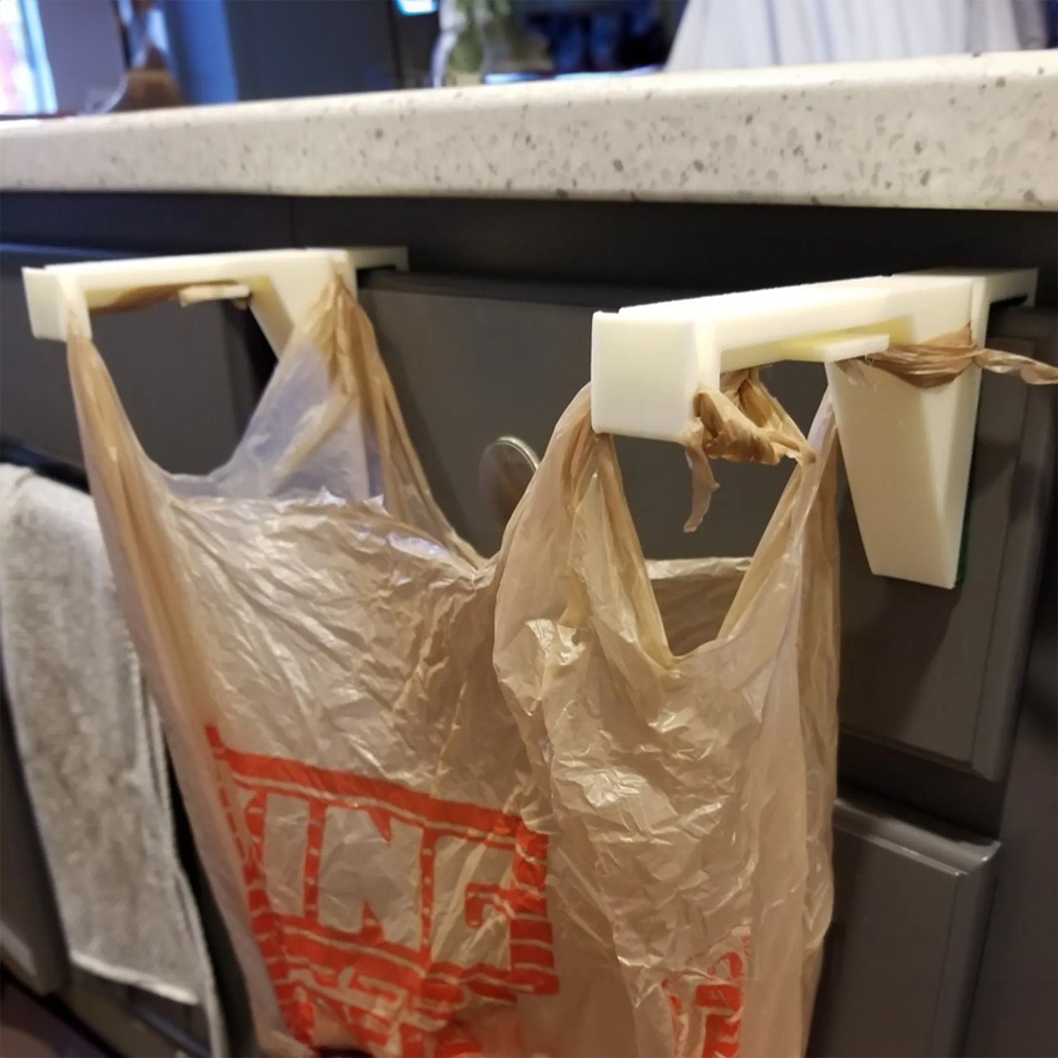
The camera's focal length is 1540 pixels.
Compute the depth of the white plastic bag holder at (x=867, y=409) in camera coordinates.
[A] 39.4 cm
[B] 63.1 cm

A

